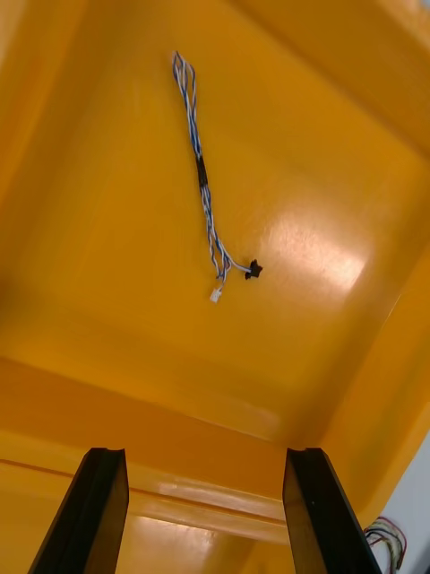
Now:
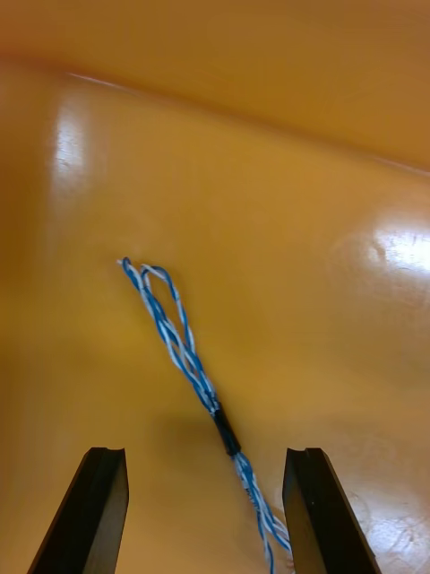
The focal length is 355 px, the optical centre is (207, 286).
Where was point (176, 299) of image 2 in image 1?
[193, 88]
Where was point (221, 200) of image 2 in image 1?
[225, 45]
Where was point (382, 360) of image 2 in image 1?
[282, 155]
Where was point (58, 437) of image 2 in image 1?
[105, 153]
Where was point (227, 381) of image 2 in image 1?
[208, 144]
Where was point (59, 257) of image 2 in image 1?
[136, 44]
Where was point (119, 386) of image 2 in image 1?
[150, 130]
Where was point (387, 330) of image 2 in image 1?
[287, 139]
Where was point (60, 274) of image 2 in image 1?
[134, 54]
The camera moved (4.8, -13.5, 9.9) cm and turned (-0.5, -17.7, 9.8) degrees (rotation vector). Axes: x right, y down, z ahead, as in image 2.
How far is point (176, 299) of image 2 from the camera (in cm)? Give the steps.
In image 1: (193, 88)
Lens distortion: small
Without the rotation = (193, 88) rotated by (0.5, 17.7, -9.8) degrees = (269, 76)
Shift in y = 76 - 299 = -223 px
Pixels from centre = 76 - 286 = -210 px
Depth = (focal length · move down - pixels from centre · move ahead) / shift = (355 · (-13.5) - (-210) · 9.9) / (-223) = (-4792.5 - (-2079)) / (-223) = -2713.5 / (-223) = 12.2 cm
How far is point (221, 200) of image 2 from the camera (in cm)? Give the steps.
In image 1: (225, 45)
Lens distortion: small
Without the rotation = (225, 45) rotated by (0.5, 17.7, -9.8) degrees = (295, 20)
Shift in y = 20 - 200 = -180 px
Pixels from centre = 20 - 286 = -266 px
Depth = (focal length · move down - pixels from centre · move ahead) / shift = (355 · (-13.5) - (-266) · 9.9) / (-180) = (-4792.5 - (-2633.4)) / (-180) = -2159.1 / (-180) = 12.0 cm
